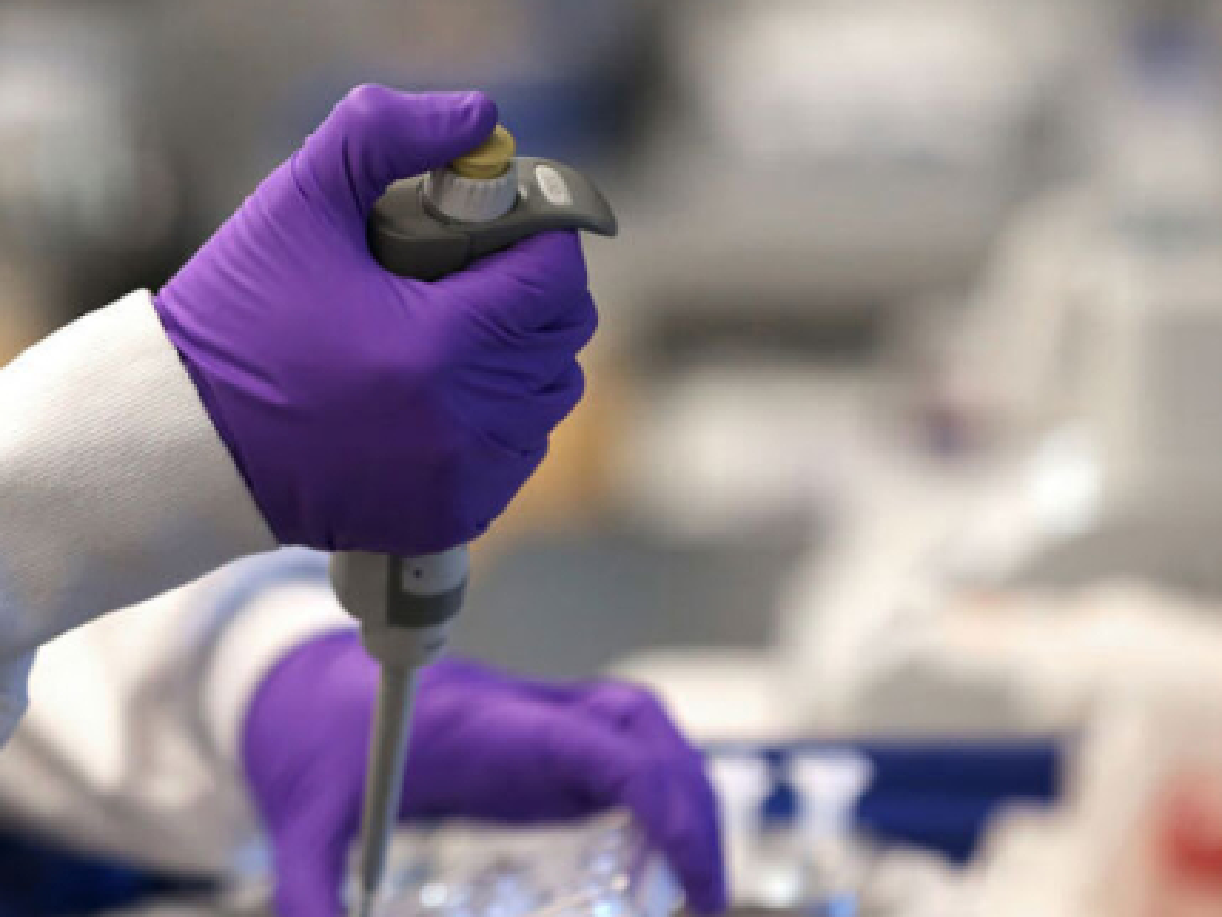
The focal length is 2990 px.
1. Report the depth value at the purple latex glove near (380, 343). Answer in m. Leave out the unit.
0.741
2. How far does the white sleeve cuff near (61, 482) lie from the point of view of this shot, in m? Leave out the unit.
0.763
3. How far is the spot at pixel (106, 400) from where the picture was taken, in m? Leave out the unit.
0.763
4. What's the straight distance from the white sleeve cuff near (61, 482) over to the purple latex glove near (380, 343), in m? Leave out the unit.
0.091
5. What's the camera's distance to the spot at pixel (491, 252), in m? Leave out the unit.
0.751
6. Distance from camera to the spot at pixel (183, 528): does it exceed 1 m? Return a boolean.
false
7. Find the depth of the spot at pixel (249, 306). Answer in m. Leave out the unit.
0.756
